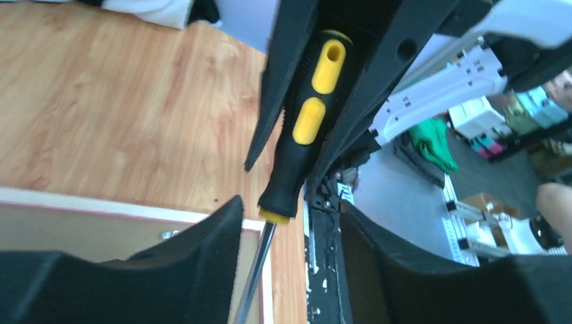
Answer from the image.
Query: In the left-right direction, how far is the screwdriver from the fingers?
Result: 1.0 centimeters to the right.
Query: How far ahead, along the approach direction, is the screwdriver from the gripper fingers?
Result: 3.0 centimeters.
